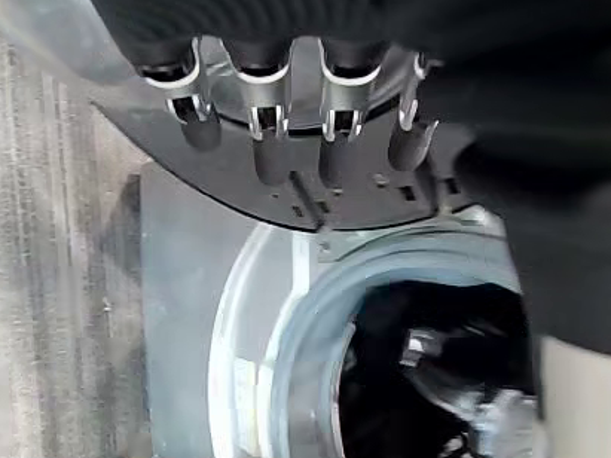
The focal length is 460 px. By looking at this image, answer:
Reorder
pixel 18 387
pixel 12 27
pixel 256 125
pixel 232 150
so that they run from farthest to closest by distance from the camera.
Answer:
1. pixel 18 387
2. pixel 232 150
3. pixel 12 27
4. pixel 256 125

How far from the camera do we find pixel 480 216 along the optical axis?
281 millimetres

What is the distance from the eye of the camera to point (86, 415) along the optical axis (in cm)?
57.1

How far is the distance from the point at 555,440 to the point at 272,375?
1.183ft

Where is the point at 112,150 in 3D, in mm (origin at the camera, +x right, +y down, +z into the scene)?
(-251, -100, 616)

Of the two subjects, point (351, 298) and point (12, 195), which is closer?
point (351, 298)

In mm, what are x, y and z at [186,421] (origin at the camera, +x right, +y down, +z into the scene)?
(-141, 229, 531)

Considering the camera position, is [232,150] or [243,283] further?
[243,283]

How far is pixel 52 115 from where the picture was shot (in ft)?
1.898

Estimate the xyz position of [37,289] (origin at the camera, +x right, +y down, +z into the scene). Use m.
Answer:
(-0.320, 0.073, 0.551)

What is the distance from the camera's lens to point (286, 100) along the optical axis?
0.147m

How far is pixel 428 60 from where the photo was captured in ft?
0.231

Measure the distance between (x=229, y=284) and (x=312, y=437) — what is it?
17.0 cm

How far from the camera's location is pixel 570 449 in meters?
0.083

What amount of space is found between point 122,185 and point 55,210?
8.8 cm

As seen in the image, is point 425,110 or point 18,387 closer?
point 425,110

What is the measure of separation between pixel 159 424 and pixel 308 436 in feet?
0.847

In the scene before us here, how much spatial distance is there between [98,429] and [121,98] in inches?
18.95

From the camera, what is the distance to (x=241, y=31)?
0.277 feet

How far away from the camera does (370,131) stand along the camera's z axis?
257 mm

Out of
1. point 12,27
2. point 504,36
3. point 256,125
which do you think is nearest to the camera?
point 504,36

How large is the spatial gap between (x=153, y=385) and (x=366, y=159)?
46.4 centimetres

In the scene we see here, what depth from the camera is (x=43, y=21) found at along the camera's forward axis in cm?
24.7
